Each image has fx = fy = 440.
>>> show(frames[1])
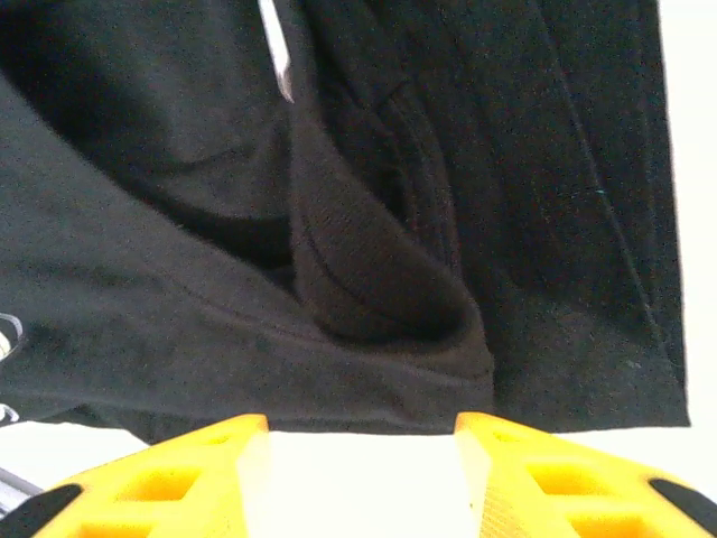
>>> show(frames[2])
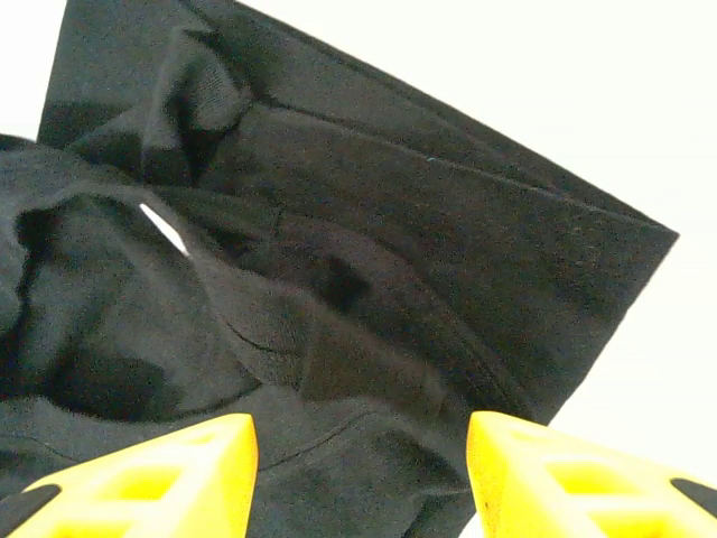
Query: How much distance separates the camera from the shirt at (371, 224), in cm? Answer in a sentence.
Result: Looking through the camera, the shirt at (371, 224) is about 14.9cm away.
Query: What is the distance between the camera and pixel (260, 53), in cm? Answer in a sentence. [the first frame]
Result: Pixel (260, 53) sits 12.5cm from the camera.
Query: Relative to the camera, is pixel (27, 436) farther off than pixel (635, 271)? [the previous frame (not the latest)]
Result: yes
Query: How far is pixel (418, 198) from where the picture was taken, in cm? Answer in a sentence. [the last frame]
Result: The depth at pixel (418, 198) is 14.3cm.
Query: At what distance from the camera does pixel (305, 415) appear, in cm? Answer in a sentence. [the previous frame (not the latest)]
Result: The photo places pixel (305, 415) at a depth of 14.7cm.
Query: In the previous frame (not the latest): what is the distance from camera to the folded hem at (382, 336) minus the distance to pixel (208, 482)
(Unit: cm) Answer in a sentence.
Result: Seen from the camera, the folded hem at (382, 336) lies further off than pixel (208, 482) by about 6.2cm.
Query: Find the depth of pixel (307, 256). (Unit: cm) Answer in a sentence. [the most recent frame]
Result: The distance between the lens and pixel (307, 256) is 15.2cm.
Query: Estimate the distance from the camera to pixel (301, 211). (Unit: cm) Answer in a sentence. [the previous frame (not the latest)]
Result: In camera coordinates, pixel (301, 211) has a depth of 11.2cm.
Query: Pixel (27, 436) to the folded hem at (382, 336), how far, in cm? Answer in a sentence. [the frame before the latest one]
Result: distance from pixel (27, 436) to the folded hem at (382, 336) is roughly 26.8cm
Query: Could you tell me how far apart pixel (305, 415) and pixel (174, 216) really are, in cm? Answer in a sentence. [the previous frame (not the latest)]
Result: The vector from pixel (305, 415) to pixel (174, 216) has a length of 7.9cm.
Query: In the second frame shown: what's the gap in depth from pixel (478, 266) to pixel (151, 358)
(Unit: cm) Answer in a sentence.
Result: How much farther pixel (151, 358) is than pixel (478, 266) from the camera: 3.9cm.
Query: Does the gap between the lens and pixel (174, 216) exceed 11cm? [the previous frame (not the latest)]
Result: yes
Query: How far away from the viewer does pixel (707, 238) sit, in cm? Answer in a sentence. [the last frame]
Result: The distance from the camera to pixel (707, 238) comes out to 11.6cm.
